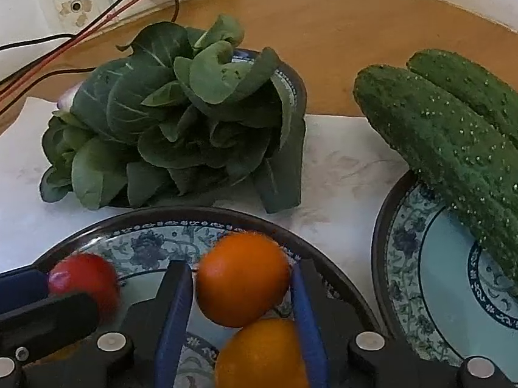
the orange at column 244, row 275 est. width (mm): 31
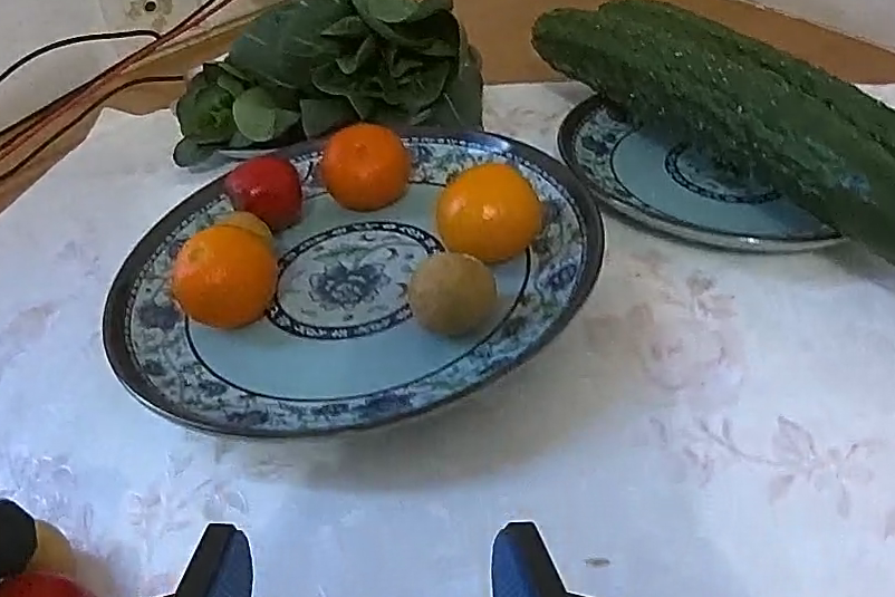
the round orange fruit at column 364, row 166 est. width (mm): 36
